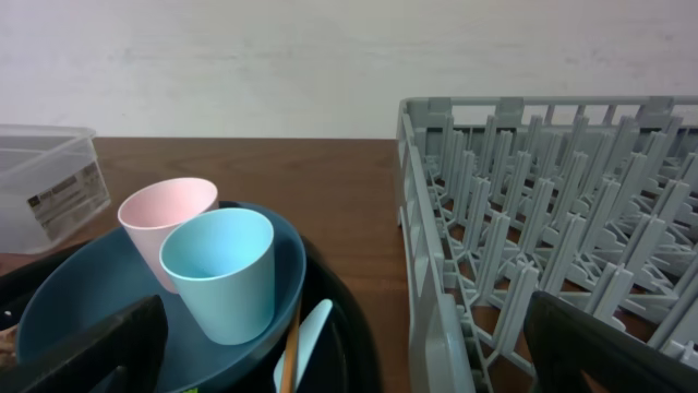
Q1. Please state the horizontal and vertical adjustment that aligns the gripper's axis with the chopstick. Answer in m. A rough figure will do.
A1. 0.04 m left; 0.12 m down

Q2. Estimate how much forward motion is left before the fingertips draw even with the dishwasher rack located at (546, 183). Answer in m. A rough figure will do.
A2. Approximately 0.20 m

Q3. Is the dark blue plate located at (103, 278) located at the right of the gripper, in this picture? (yes/no)
A3. No

Q4. Give me the side offset to the pinkish cup, measured from the fingertips. Answer in m. A rough figure will do.
A4. 0.15 m left

Q5. Looking at the gripper, is the dishwasher rack off to its left or its right?
A5. Right

Q6. If we only count the gripper's forward direction, how far is the dark blue plate from the fingertips? Answer in m. A rough figure will do.
A6. Approximately 0.17 m

Q7. I need the approach-axis distance from the fingertips to the pinkish cup. Answer in m. A rough figure will do.
A7. Approximately 0.20 m

